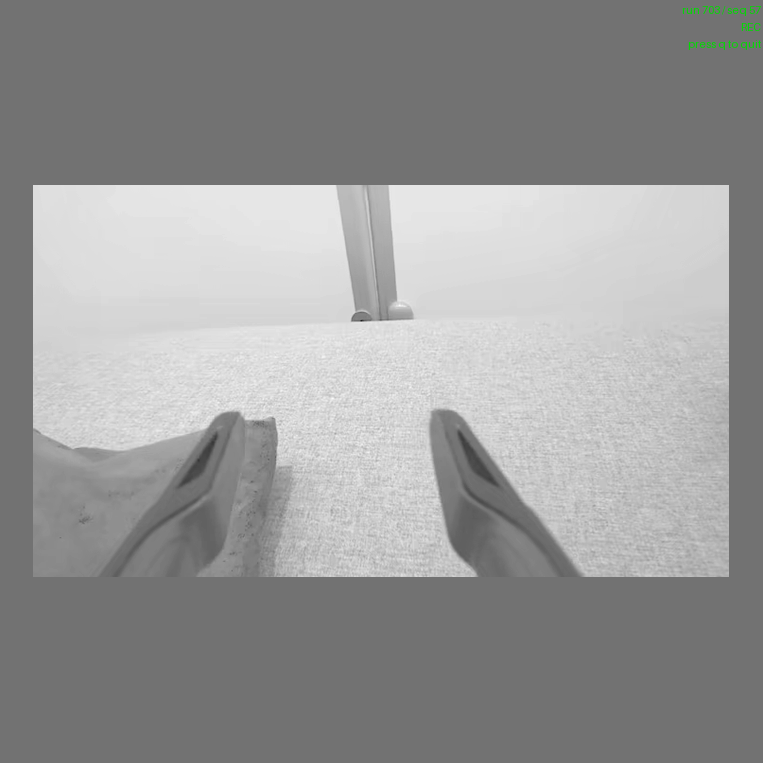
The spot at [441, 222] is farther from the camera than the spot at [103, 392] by 31.7 centimeters.
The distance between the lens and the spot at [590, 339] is 37.8 centimeters.
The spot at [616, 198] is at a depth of 63.8 centimeters.
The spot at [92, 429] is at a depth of 32.4 centimeters.
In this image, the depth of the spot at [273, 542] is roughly 23.1 centimeters.
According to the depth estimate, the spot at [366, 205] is 68.3 centimeters from the camera.
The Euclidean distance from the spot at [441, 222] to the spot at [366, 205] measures 11.0 centimeters.
